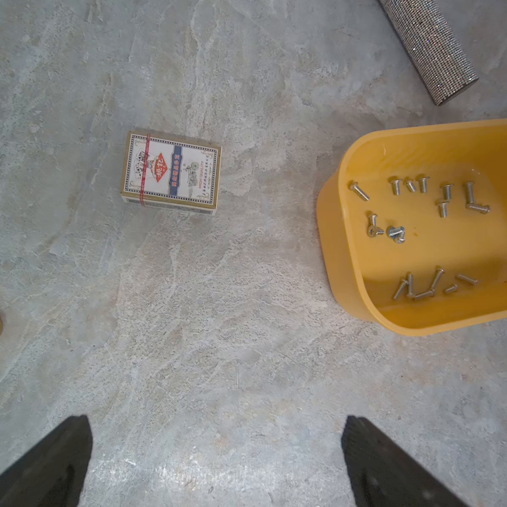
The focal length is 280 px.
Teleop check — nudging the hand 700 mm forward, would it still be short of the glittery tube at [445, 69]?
no

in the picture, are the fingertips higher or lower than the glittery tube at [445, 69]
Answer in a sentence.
In the picture, the fingertips appear lower than the glittery tube at [445, 69].

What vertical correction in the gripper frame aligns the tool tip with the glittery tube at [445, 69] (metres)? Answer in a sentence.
The up/down offset of the glittery tube at [445, 69] from the tool axis, in the gripper frame, is 0.126 m up.

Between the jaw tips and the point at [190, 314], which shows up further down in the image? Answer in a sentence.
The jaw tips are further down in the image.

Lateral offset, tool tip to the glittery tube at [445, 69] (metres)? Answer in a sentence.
Compared with the fingertips, the glittery tube at [445, 69] sits off to the side by 0.241 m right.

